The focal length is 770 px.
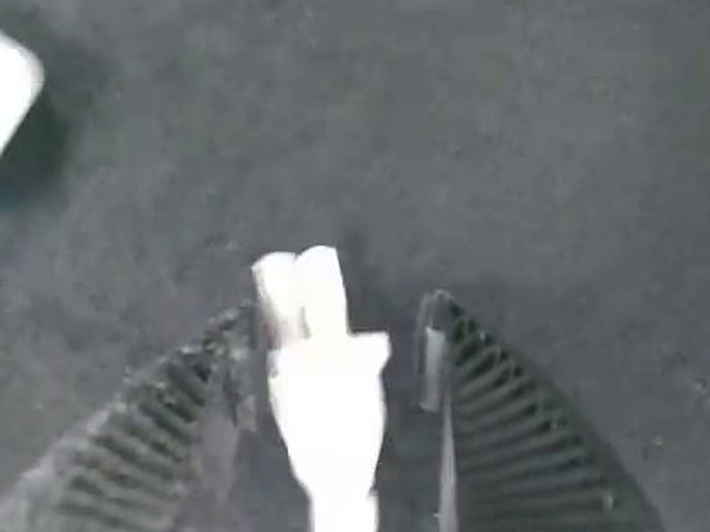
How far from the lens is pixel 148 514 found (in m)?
0.086

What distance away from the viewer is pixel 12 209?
0.386ft

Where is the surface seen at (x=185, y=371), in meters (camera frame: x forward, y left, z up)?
(0.108, 0.024, -0.015)

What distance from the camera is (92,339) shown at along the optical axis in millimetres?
125

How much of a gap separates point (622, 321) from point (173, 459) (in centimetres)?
7.9

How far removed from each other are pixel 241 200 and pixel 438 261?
0.033 m

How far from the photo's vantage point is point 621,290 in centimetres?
13.1

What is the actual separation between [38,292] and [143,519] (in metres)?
0.052

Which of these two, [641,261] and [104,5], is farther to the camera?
[641,261]

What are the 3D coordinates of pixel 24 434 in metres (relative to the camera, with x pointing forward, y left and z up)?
(0.130, 0.055, -0.028)

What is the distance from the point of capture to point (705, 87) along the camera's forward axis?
12.2 centimetres

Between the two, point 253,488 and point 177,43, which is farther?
point 253,488

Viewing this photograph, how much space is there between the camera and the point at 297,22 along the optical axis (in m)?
0.113

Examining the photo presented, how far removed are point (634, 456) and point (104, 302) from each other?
3.79 inches

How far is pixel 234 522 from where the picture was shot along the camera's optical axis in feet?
0.454

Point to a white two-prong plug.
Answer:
[327, 417]

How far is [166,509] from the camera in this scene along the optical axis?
0.086 m
